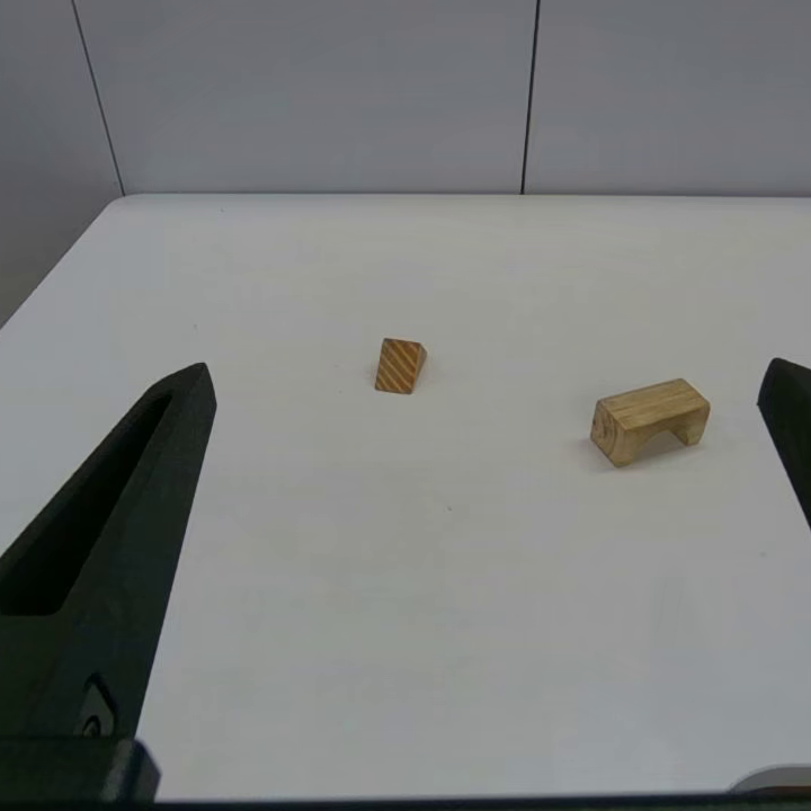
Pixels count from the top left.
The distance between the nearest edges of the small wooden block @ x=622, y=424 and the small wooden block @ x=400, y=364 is 11.7 cm.
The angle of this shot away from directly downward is 52 degrees.
